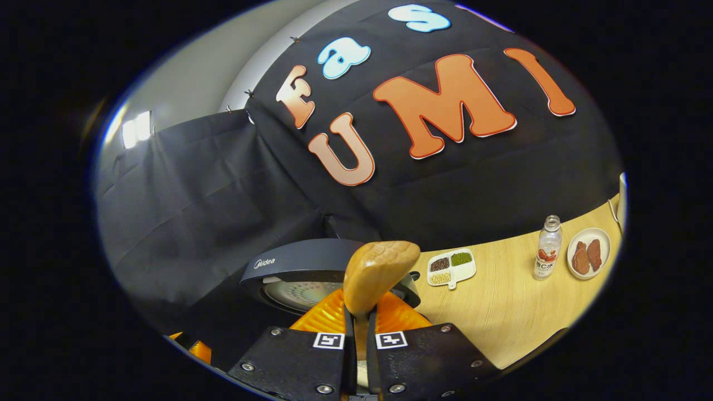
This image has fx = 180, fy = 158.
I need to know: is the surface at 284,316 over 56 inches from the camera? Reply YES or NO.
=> NO
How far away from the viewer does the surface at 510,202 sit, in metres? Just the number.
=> 0.400
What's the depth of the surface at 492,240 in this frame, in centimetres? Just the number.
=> 49.5
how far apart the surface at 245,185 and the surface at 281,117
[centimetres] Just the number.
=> 42.1
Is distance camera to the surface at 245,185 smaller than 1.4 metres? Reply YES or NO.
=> YES
